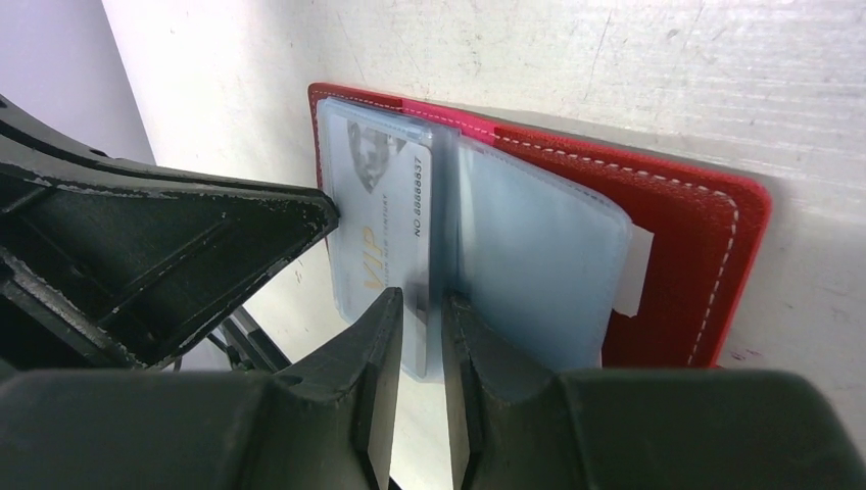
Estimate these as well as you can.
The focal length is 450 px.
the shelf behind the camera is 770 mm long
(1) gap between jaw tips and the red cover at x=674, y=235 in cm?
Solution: 8.3 centimetres
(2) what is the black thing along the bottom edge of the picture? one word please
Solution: gripper
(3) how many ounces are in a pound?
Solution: there are 16 ounces in a pound.
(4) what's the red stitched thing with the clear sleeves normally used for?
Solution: holding cards
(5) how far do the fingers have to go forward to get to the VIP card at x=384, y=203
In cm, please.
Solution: 2.1 centimetres
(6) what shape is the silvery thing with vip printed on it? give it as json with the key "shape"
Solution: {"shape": "rectangle"}
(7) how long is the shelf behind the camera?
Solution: 770 mm
